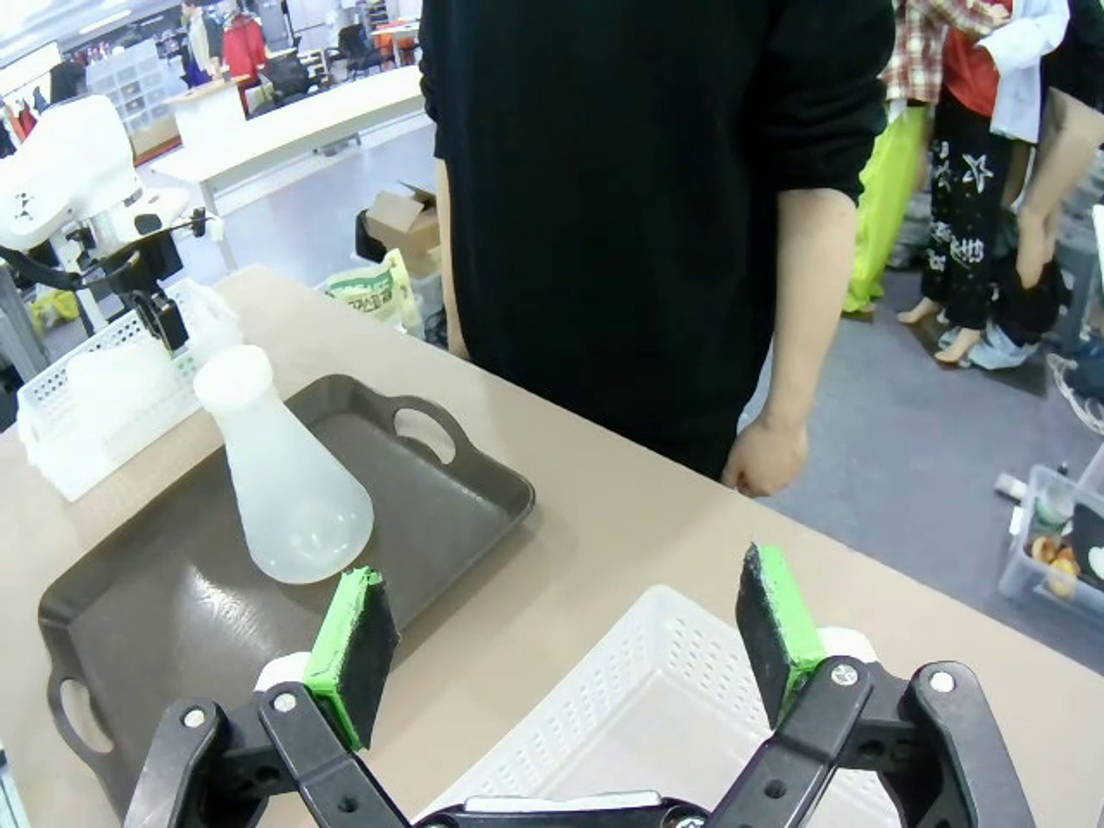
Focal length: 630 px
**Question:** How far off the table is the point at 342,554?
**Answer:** 19 millimetres

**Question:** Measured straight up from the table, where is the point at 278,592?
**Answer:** 0 millimetres

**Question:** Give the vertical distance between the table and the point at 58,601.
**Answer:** 17 millimetres

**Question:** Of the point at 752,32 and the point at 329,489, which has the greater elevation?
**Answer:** the point at 752,32

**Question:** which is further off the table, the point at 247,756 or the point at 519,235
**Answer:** the point at 247,756

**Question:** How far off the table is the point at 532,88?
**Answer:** 276 millimetres

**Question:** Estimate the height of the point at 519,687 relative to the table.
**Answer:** 0 millimetres

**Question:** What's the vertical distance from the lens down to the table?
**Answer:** 370 millimetres

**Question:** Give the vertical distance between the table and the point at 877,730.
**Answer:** 278 millimetres

